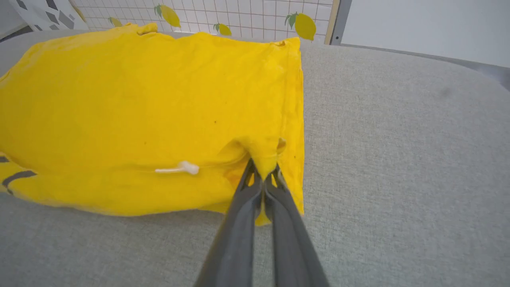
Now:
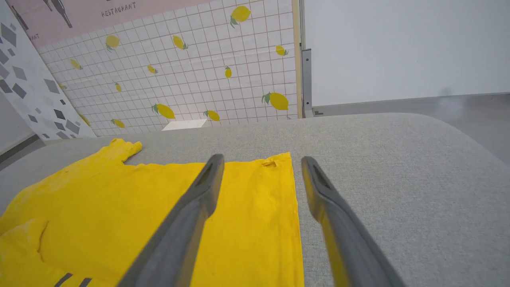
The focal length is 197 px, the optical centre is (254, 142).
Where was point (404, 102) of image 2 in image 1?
[444, 61]
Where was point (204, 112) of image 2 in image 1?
[215, 25]
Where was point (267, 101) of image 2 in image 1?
[292, 24]
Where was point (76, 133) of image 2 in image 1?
[71, 28]
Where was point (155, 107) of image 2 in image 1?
[159, 8]
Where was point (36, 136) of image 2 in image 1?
[28, 27]
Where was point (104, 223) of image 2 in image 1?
[79, 122]
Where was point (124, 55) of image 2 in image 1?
out of view
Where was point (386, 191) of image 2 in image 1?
[428, 148]
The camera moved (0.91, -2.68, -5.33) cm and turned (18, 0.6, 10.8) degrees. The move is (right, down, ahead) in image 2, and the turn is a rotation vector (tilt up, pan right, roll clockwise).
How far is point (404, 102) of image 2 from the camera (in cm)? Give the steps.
Same point in image 1: (444, 61)
Lens distortion: too large to triangulate
Depth ≈ 97.9 cm
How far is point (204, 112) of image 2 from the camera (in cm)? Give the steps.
Same point in image 1: (215, 25)
Lens distortion: small
Corrected for the turn = (215, 25) rotated by (-18, -0.6, -10.8) degrees = (204, 105)
Shift in y = 105 − 112 = -7 px, too small to triangulate
Depth ≈ 98.9 cm
